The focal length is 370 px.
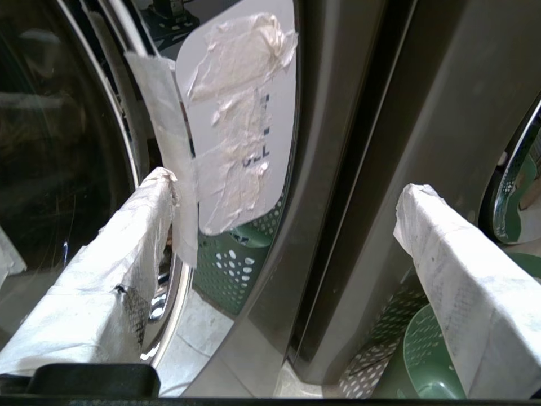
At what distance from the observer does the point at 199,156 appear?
0.427ft

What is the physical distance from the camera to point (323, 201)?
9.06 inches

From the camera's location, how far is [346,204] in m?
0.31

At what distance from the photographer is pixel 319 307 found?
17.33 inches

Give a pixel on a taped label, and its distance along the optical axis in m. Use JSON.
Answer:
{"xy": [238, 123], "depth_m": 0.136}

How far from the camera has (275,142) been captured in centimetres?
15.8

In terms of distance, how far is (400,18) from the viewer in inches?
7.88

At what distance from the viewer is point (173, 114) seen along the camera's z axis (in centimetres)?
11.6

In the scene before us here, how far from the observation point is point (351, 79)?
0.17 m
